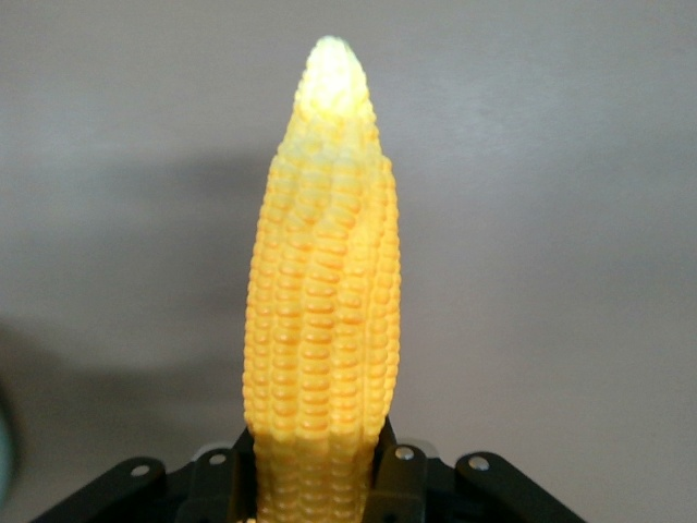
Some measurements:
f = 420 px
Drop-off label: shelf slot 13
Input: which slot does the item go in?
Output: Slot 13
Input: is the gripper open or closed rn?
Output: Looks closed on the corn
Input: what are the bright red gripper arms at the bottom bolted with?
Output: They're black, not red; silver-looking screws
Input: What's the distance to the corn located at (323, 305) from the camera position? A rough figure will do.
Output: 0.11 metres.
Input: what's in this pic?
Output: A yellow ear of corn, brightly lit at the tip, in front of a plain grey surface.
